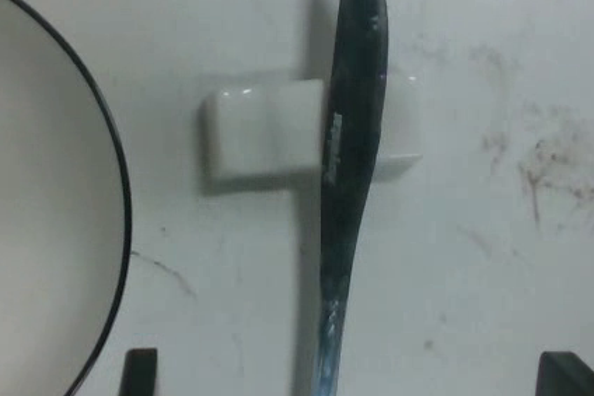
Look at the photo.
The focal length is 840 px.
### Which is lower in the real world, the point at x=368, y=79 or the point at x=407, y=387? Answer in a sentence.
The one that's lower is the point at x=407, y=387.

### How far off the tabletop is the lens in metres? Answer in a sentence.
The camera is 0.30 meters above the tabletop.

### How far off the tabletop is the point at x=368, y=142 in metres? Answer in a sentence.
Measured up from the tabletop, the point at x=368, y=142 is at 0.02 meters.

